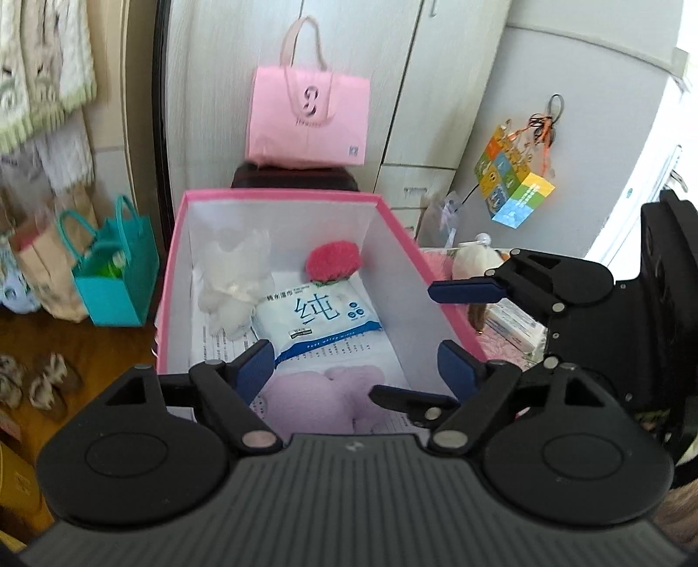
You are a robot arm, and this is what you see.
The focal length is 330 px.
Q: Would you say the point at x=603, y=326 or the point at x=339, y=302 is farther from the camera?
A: point at x=339, y=302
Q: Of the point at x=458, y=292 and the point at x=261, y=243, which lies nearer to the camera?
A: point at x=458, y=292
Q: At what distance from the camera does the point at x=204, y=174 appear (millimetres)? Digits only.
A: 894
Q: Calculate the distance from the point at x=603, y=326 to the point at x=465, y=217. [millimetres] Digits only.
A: 1151
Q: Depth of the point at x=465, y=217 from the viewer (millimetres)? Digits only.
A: 1214
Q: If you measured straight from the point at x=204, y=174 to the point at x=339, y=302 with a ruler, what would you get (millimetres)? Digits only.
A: 778
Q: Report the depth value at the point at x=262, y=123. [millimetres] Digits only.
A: 743
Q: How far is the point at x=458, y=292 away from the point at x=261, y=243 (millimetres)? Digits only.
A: 182
